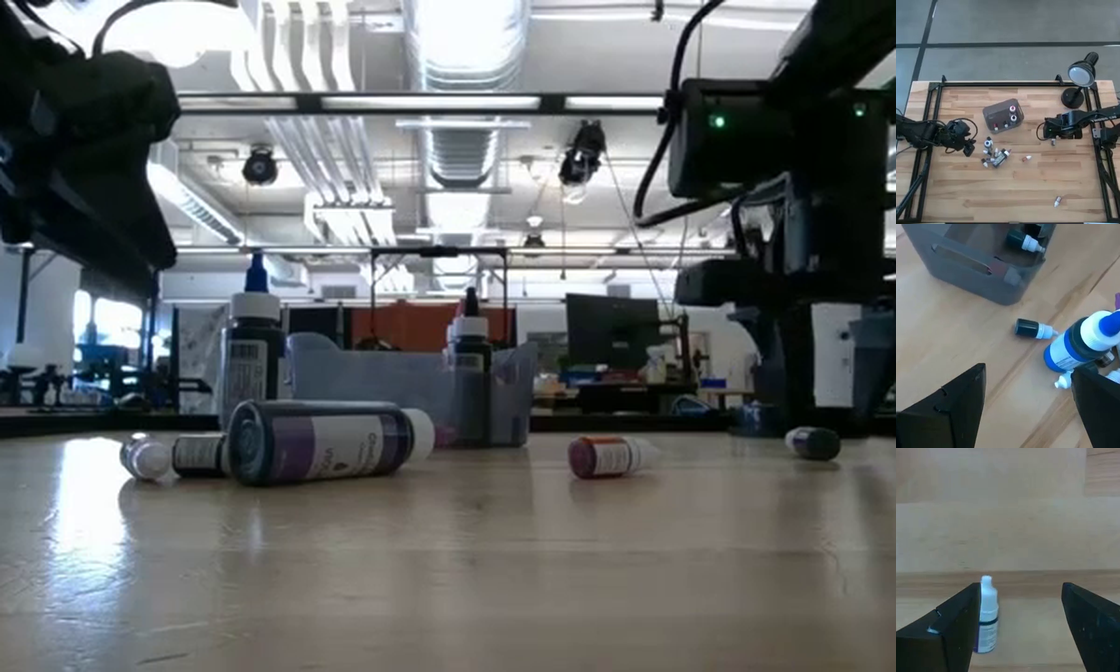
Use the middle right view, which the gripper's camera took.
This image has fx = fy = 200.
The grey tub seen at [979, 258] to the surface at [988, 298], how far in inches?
2.9
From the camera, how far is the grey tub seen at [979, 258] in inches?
6.8
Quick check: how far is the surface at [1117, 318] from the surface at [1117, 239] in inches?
10.8
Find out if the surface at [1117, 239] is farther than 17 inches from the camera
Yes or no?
No.
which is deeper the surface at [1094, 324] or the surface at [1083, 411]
surface at [1094, 324]
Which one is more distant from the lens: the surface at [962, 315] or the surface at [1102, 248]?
surface at [1102, 248]
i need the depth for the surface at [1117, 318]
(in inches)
5.0
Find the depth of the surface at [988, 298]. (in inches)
9.6
